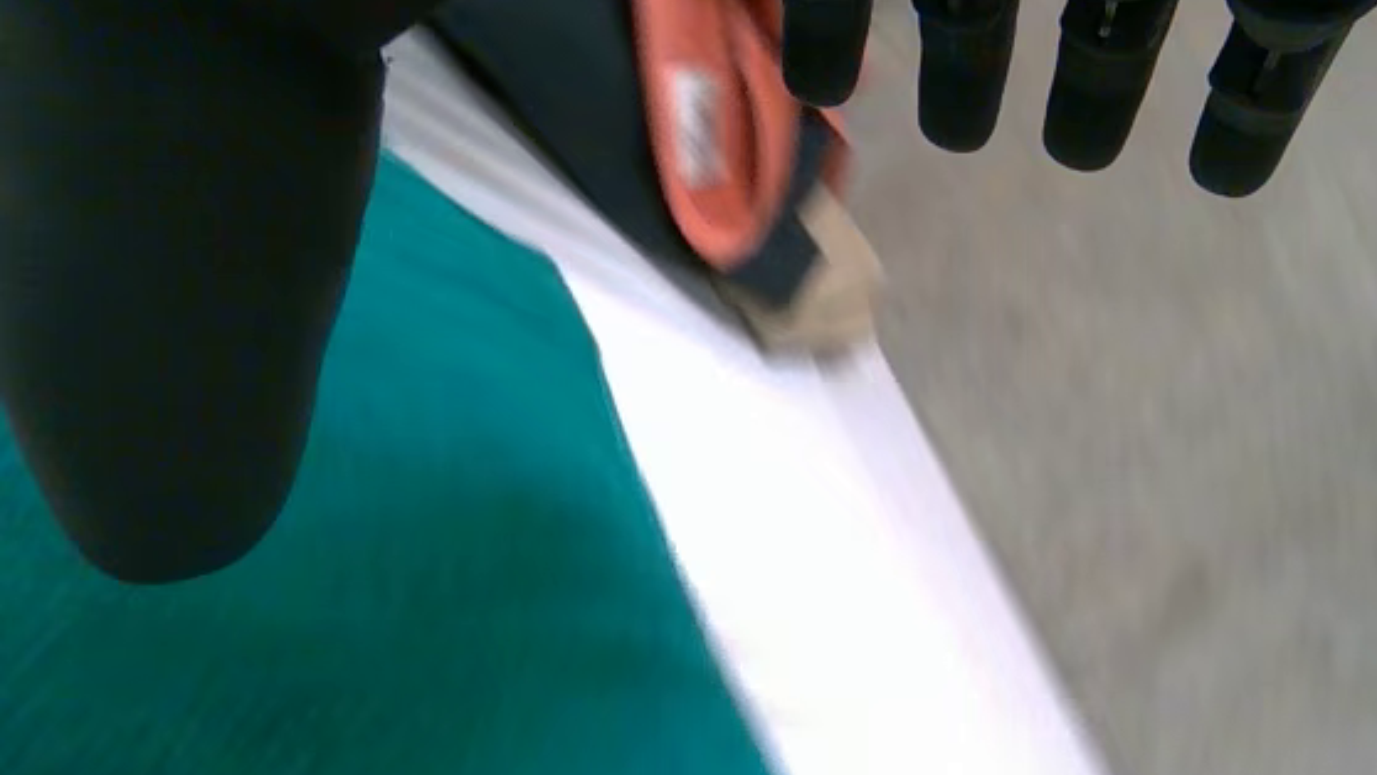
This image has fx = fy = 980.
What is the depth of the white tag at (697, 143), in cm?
44.8
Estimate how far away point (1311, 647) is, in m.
0.577
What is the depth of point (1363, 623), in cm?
56.5
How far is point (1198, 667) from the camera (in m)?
0.610
